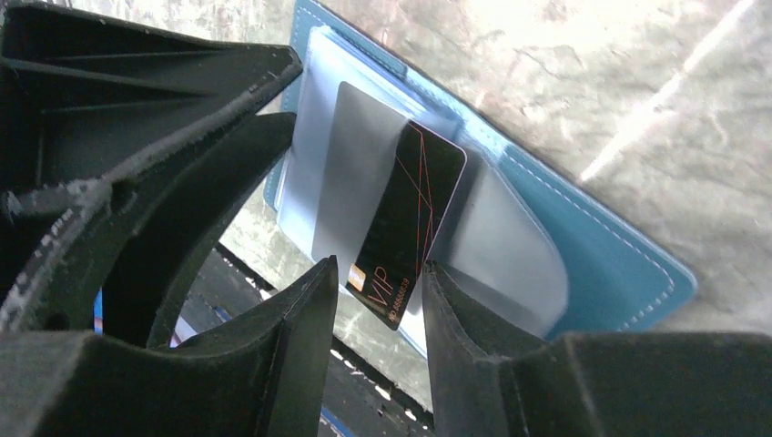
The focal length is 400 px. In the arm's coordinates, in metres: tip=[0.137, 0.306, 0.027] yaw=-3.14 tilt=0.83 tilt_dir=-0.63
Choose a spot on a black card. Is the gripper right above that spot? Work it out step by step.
Black card: at (430, 159)
Spot straight below the gripper: (384, 262)
Error right in the picture ≈ 0.017 m
Error up in the picture ≈ 0.043 m
Picture right, in the arm's axes = (cos(yaw), sin(yaw)) = (cos(-3.14), sin(-3.14)) = (-1.000, -0.002)
Picture up, in the arm's axes = (-sin(yaw), cos(yaw)) = (0.002, -1.000)
Move = error right × picture right + error up × picture up = 0.017 × (-1.000, -0.002) + 0.043 × (0.002, -1.000) = (-0.017, -0.043) m
Goal = tip + move = (0.137, 0.306) + (-0.017, -0.043) = (0.120, 0.263) m
Distance to move = √((-0.017)² + (-0.043)²) = 0.046 m
Lined up (within 0.02 m)? 0.046 ≥ 0.02, so no
